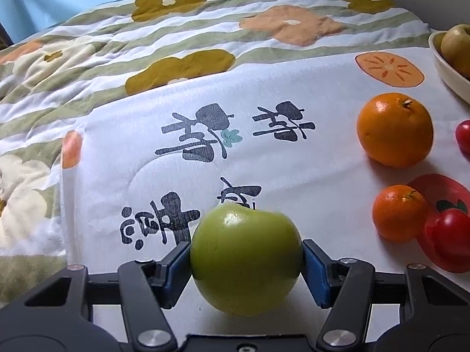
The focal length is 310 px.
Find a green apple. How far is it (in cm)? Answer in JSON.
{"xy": [246, 257], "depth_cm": 12.2}
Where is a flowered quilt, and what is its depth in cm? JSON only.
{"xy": [21, 95], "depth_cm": 67.2}
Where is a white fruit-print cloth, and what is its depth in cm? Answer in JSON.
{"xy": [168, 192], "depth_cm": 21.9}
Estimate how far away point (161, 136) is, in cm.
25.7
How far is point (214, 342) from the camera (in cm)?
6.3
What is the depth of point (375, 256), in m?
0.182
